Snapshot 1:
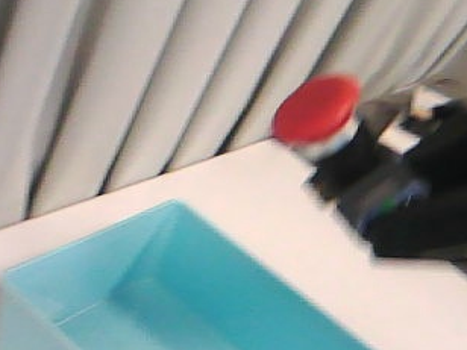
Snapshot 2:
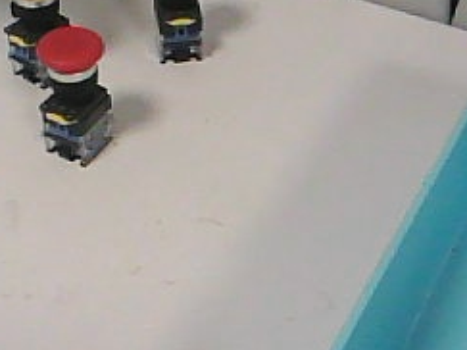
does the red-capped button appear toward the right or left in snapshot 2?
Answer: left
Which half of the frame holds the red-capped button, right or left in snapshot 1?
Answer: right
